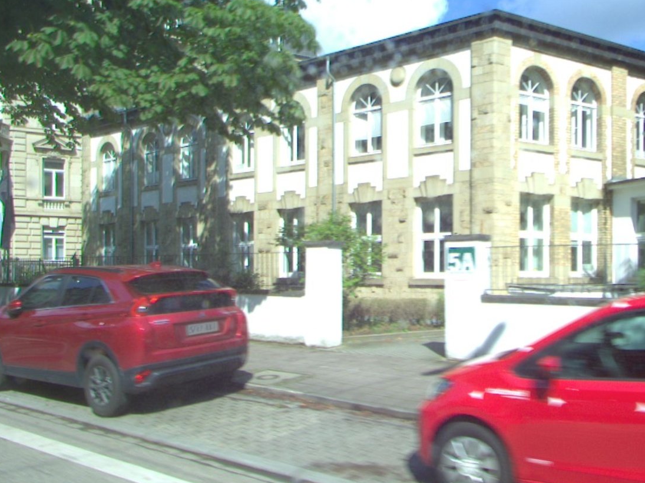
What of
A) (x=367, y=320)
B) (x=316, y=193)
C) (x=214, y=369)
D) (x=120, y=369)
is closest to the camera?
(x=120, y=369)

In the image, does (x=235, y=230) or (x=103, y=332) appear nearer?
(x=103, y=332)

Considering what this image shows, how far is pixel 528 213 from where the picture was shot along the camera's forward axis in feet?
52.3

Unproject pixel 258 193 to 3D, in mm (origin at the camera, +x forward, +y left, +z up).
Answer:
(20915, 2220, 1625)

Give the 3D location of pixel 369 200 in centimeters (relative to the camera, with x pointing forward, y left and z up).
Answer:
(1779, -148, 119)

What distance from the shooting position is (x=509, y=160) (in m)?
15.3

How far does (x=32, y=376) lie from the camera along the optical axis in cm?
767

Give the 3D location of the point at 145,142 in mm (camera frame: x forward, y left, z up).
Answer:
(25619, 7382, 3993)

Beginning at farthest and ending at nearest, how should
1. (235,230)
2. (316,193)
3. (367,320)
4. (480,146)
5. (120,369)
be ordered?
(235,230), (316,193), (480,146), (367,320), (120,369)

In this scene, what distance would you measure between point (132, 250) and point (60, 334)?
19020 mm

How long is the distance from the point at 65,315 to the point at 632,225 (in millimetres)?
15153

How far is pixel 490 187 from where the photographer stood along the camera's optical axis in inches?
595

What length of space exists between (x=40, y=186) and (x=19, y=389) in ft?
100

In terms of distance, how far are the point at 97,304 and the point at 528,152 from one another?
480 inches

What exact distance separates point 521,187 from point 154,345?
11.9m

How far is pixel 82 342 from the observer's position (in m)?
6.93

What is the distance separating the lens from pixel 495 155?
595 inches

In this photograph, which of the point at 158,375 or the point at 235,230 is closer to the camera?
the point at 158,375

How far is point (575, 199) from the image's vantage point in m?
16.6

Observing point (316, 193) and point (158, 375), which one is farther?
point (316, 193)

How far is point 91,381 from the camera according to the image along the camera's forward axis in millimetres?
6906

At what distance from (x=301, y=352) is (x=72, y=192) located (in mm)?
30123

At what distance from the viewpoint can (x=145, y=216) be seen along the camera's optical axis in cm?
2517
